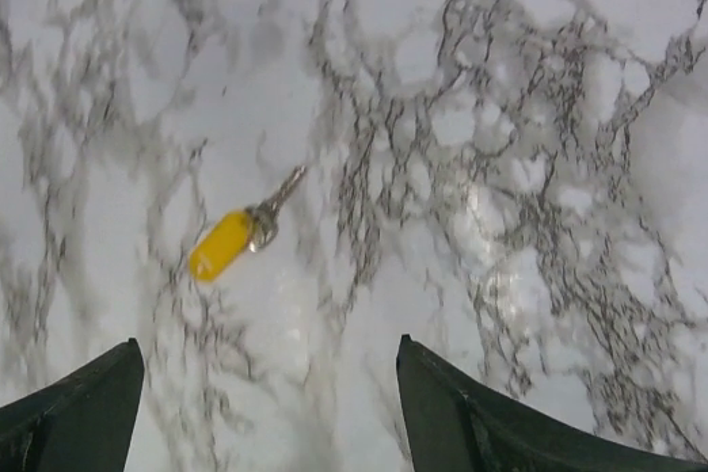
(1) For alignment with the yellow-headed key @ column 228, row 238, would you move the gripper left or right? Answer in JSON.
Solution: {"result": "left"}
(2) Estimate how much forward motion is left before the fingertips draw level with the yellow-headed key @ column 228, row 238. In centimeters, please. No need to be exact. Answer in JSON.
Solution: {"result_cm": 13}
